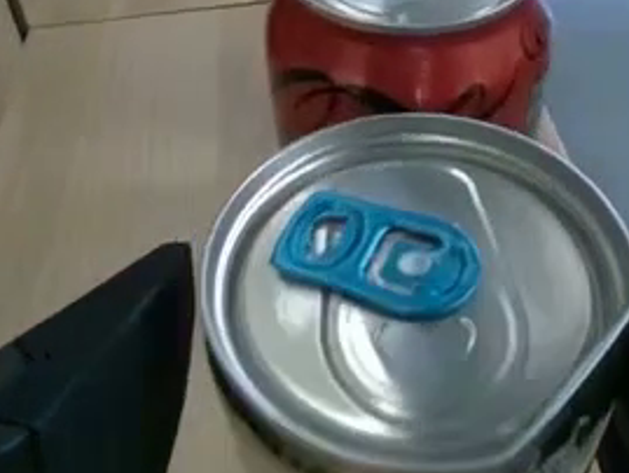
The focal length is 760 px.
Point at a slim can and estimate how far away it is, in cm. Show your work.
Position in the image: (424, 284)
Edges: (206, 340), (620, 340)
Size in pixels = 620 - 206 = 414 px
Real size: about 4.7 cm
Depth = focal length * real size / size in pixels = 760 * 4.7 / 414 = 8.6 cm
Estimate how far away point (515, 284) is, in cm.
9.2
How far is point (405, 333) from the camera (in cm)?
8.8
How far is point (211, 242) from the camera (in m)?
0.097
